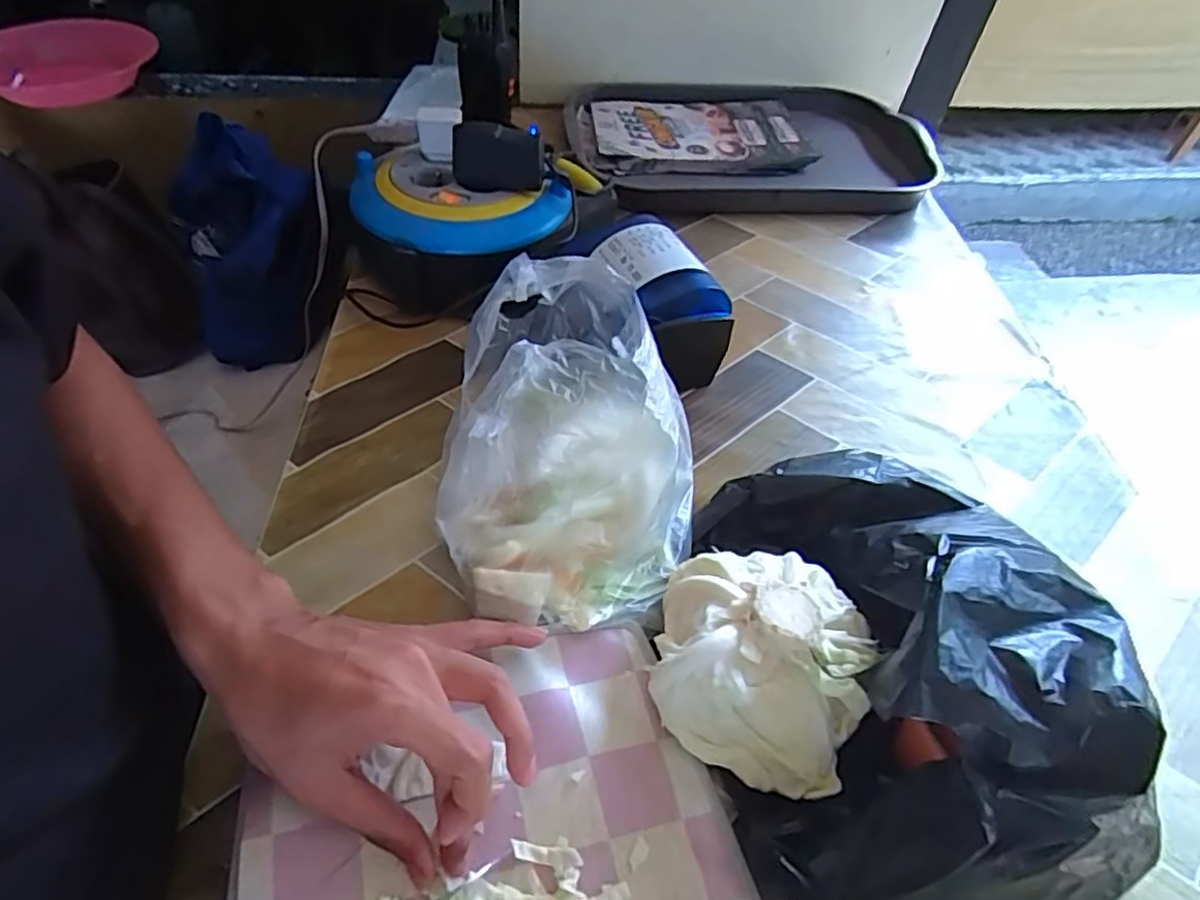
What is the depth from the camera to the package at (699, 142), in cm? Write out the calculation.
Edges: (578, 145), (810, 145)
Real size across the view ≈ 27.2 cm
Size in the image = 810 − 578 = 232 px
Focal length ≈ 670 px
Distance from the camera = focal length × real size ÷ size in the image = 670 × 27.2 ÷ 232 = 78.6 cm
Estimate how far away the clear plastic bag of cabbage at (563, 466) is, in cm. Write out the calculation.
Edges: (568, 257), (568, 630)
Real size across the view ≈ 21.1 cm
Size in the image = 630 − 257 = 373 px
Distance from the camera = focal length × real size ÷ size in the image = 670 × 21.1 ÷ 373 = 37.9 cm
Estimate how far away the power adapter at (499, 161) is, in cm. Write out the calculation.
Edges: (452, 158), (545, 158)
Real size across the view ≈ 7.3 cm
Size in the image = 545 − 452 = 93 px
Distance from the camera = focal length × real size ÷ size in the image = 670 × 7.3 ÷ 93 = 52.6 cm
